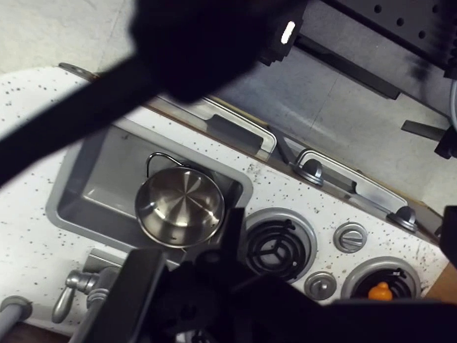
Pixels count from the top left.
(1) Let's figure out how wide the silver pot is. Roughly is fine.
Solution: ~0.13 m
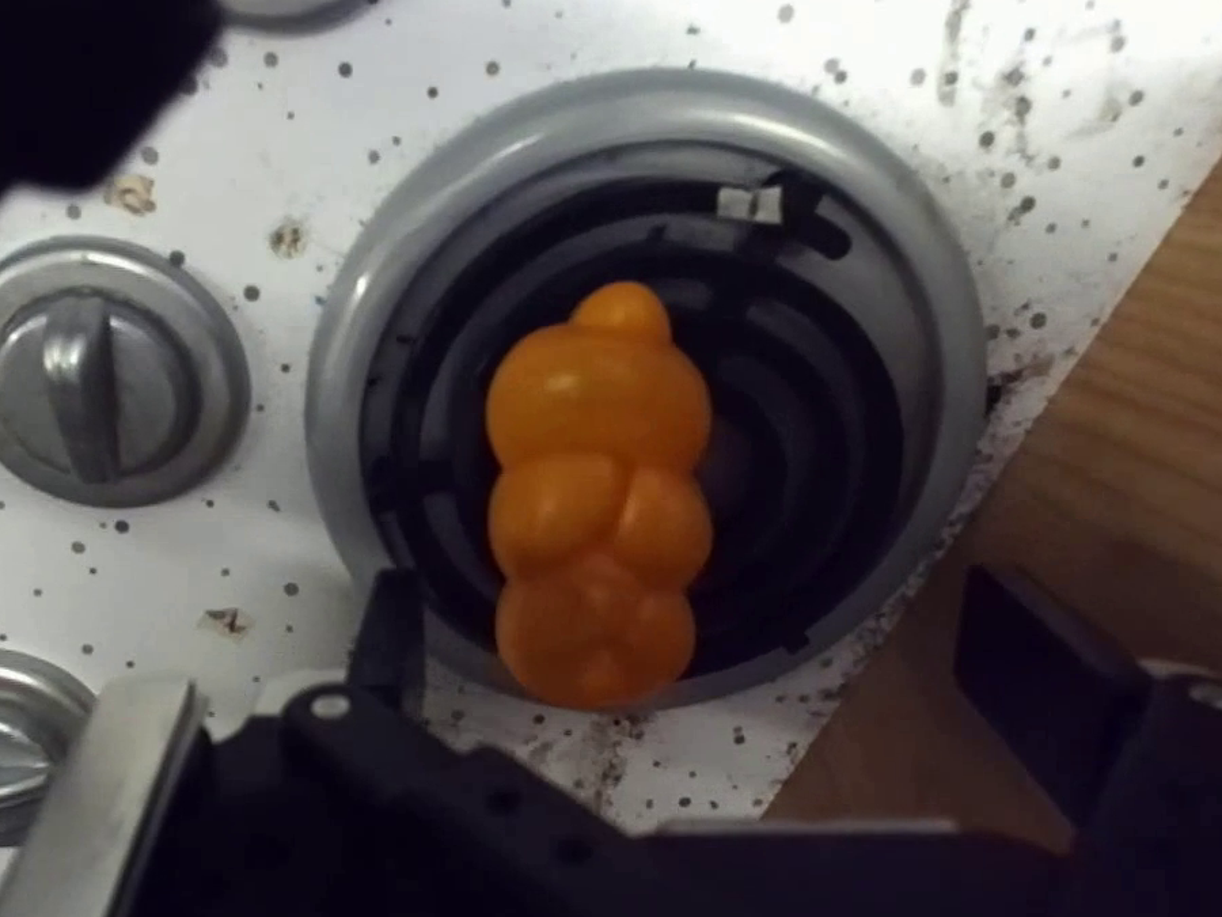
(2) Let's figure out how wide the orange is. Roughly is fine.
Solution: ~0.04 m
